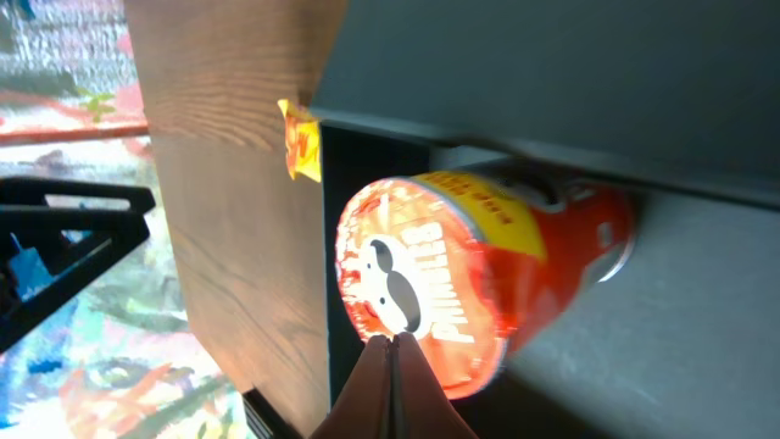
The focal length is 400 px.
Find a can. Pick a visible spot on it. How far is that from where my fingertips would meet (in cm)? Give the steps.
Where the fingertips would meet: at (385, 363), depth ~ 9.5 cm
Can: at (475, 244), depth ~ 10.0 cm
Ahead = object depth - fingertip depth = 10.0 - 9.5 = 0.5 cm
Right of the fingertips ~ 2.3 cm
Down from the fingertips ~ -2.8 cm
Straight-line distance = sqrt(ahead**2 + right**2 + down**2) = sqrt(0.5**2 + 2.3**2 + (-2.8)**2) = 3.7 cm
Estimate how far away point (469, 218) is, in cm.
10.3
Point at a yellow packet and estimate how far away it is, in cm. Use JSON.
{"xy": [307, 162], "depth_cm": 27.7}
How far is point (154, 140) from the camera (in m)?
0.74
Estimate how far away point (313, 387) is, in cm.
44.4
